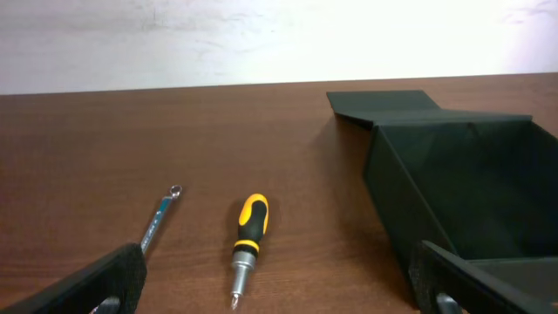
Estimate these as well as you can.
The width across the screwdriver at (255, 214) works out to 23 millimeters.
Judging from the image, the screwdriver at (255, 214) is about 105 millimeters long.
